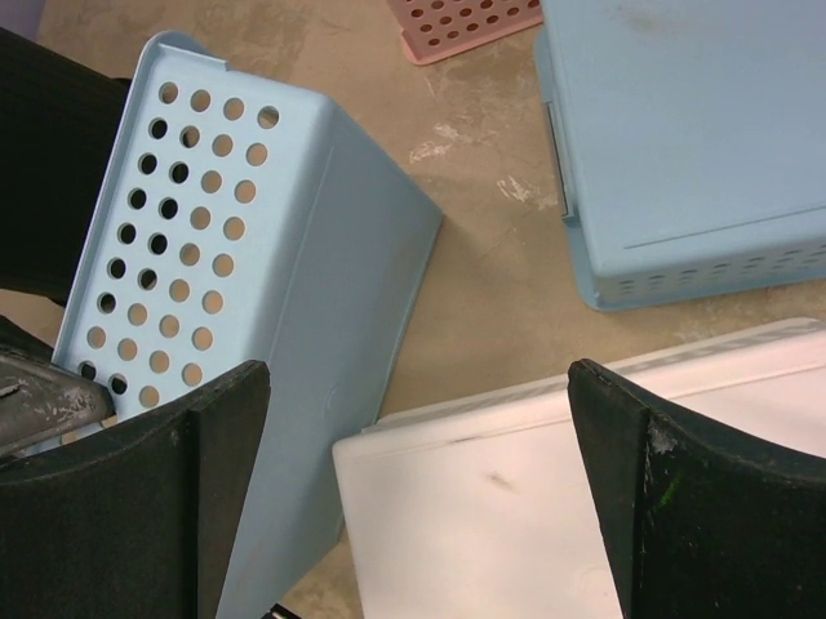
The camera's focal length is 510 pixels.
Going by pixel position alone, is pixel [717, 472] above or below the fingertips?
Pixel [717, 472] appears below the fingertips in the photo.

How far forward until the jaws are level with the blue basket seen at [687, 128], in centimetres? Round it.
Something like 14 centimetres.

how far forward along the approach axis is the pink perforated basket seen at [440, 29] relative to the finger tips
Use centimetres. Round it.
Close to 30 centimetres.

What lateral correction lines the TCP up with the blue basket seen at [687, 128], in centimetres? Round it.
That's 13 centimetres right.

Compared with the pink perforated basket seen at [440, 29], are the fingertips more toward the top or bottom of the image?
The fingertips are closer to the bottom edge than the pink perforated basket seen at [440, 29].

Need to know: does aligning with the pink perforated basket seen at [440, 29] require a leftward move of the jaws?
Nope

